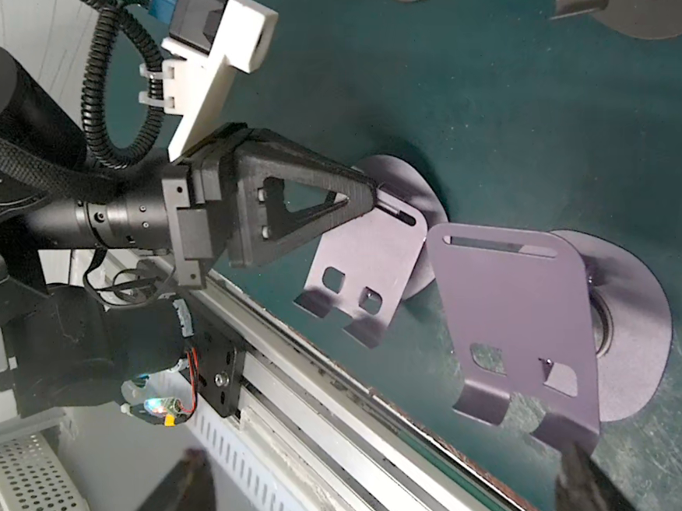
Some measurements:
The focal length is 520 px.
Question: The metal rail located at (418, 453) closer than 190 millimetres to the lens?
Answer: No

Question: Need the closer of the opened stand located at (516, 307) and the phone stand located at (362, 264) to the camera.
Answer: The opened stand

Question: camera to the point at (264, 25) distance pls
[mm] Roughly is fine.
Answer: 227 millimetres

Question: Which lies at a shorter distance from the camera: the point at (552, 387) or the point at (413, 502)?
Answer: The point at (552, 387)

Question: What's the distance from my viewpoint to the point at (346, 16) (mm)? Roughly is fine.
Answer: 354 millimetres

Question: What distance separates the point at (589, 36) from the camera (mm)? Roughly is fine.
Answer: 241 millimetres

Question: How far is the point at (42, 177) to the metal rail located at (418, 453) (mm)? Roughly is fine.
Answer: 261 millimetres

